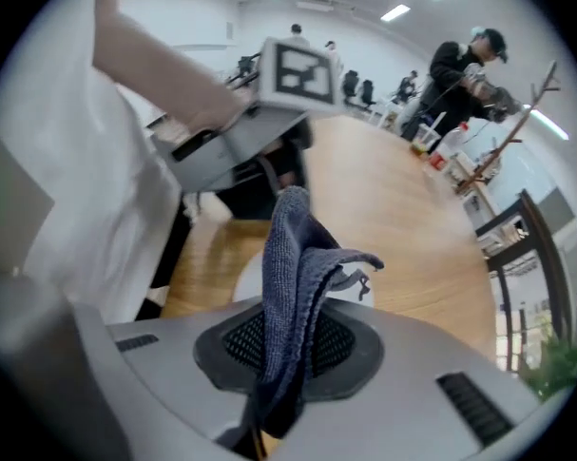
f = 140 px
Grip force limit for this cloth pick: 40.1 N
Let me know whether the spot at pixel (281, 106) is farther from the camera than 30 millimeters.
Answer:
Yes.
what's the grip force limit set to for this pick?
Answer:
40.1 N
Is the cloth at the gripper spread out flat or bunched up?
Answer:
Bunched up
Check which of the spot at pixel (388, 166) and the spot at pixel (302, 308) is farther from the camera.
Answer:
spot at pixel (388, 166)
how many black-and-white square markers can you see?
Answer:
One
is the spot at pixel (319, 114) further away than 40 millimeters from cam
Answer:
Yes.
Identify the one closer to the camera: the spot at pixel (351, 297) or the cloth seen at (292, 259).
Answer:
cloth seen at (292, 259)
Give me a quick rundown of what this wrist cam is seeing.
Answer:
The gripper's jaws are in the foreground with a blue-grey cloth between them, over a wooden table. Another handheld device with a black-and-white square marker is at the upper left, next to someone's arm. Farther back there's a person in dark clothes and a cap, a wooden stand, and more people and chairs in a bright white room.
